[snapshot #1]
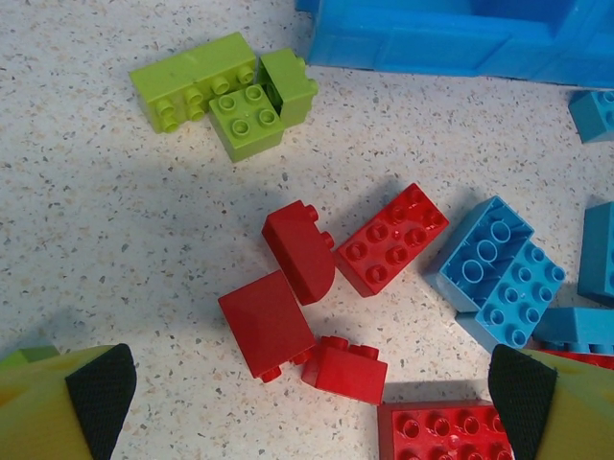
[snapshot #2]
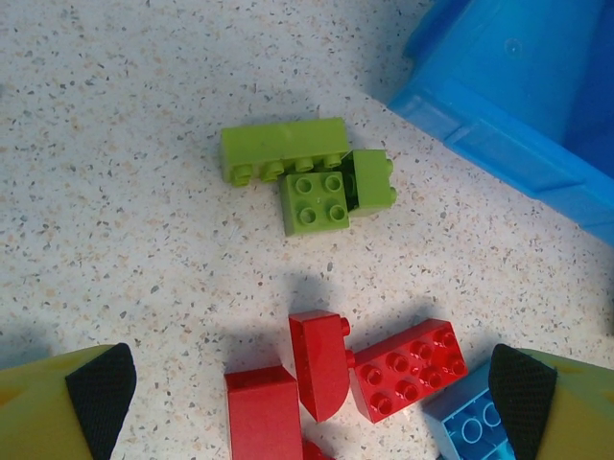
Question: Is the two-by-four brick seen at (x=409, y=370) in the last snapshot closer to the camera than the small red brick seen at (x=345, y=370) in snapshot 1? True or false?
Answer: False.

